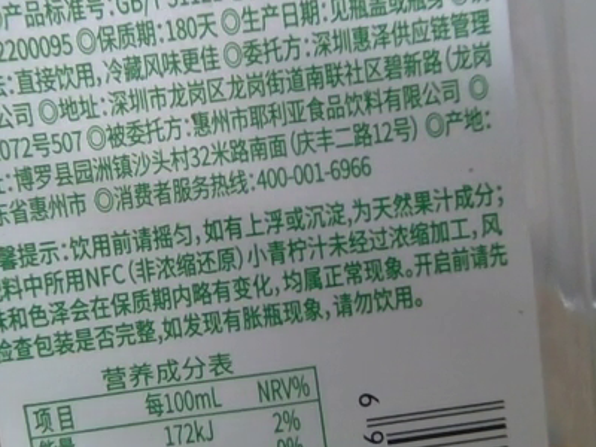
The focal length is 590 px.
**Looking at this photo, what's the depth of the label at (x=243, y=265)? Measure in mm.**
52 millimetres

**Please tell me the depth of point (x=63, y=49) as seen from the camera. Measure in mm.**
52 millimetres

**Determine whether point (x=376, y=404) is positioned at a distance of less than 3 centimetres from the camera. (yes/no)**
No

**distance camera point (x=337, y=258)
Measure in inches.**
2.1 inches

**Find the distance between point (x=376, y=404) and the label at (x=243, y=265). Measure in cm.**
1.8 centimetres

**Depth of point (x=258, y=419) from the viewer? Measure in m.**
0.052 metres

